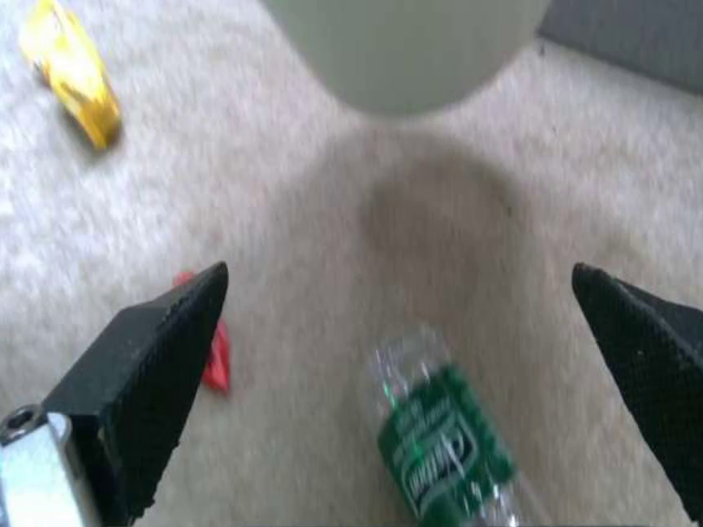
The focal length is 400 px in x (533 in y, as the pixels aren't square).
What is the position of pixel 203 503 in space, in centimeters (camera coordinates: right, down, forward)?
(-9.5, 11.6, 25.7)

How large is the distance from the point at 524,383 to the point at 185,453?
0.785ft

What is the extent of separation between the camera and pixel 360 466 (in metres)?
0.257

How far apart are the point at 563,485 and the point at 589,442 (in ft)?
0.100

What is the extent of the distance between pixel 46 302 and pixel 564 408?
0.408 m

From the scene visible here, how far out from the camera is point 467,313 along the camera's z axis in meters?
0.308

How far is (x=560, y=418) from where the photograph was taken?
0.265m

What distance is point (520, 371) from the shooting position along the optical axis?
28.4cm

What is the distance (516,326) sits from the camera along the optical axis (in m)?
0.301

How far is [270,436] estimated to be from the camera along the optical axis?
0.892 feet

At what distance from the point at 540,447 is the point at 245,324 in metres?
0.224

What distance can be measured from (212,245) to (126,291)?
0.074m

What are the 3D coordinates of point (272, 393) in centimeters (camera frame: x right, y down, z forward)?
(-5.6, 7.0, 28.5)

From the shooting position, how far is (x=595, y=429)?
25.9cm

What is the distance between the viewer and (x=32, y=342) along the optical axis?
31.5cm

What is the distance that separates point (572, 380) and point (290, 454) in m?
0.203

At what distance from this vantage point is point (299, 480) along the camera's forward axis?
0.258m

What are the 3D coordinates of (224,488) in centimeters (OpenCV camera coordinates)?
(-8.3, 11.0, 26.0)
